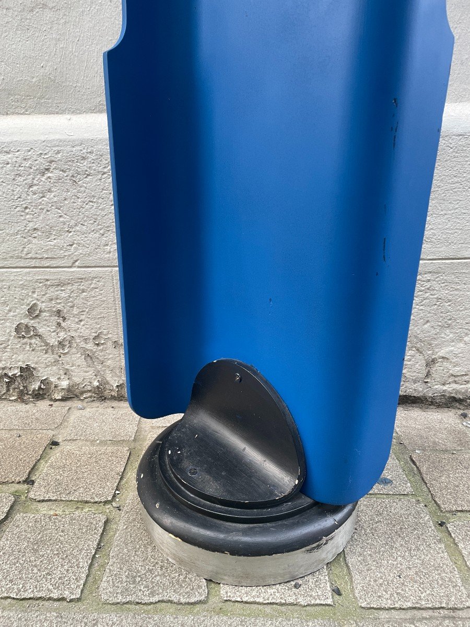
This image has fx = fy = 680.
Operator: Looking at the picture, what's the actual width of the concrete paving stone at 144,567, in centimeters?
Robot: ~12.5 cm
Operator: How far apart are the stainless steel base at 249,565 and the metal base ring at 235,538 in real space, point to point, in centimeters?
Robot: ~4.6 cm
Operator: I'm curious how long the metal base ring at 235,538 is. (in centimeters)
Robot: ~27.1 cm
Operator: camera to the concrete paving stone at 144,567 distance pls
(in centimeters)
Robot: ~94.6 cm
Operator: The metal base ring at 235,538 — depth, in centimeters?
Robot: ~89.5 cm
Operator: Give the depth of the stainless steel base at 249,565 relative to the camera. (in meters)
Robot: ~0.906 m
